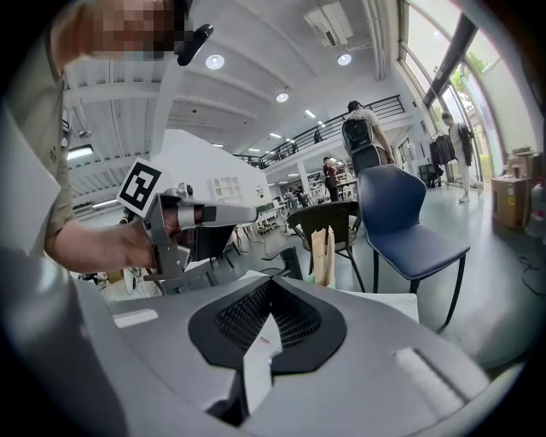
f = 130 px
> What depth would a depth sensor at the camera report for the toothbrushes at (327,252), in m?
I'd estimate 0.25 m.
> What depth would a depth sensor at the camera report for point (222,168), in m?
I'd estimate 3.88 m.
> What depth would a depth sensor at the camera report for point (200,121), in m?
I'd estimate 4.67 m.
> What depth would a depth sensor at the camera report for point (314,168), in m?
I'd estimate 5.87 m.
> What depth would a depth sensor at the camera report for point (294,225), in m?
I'd estimate 0.86 m.
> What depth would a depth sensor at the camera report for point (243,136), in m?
I'd estimate 6.22 m.
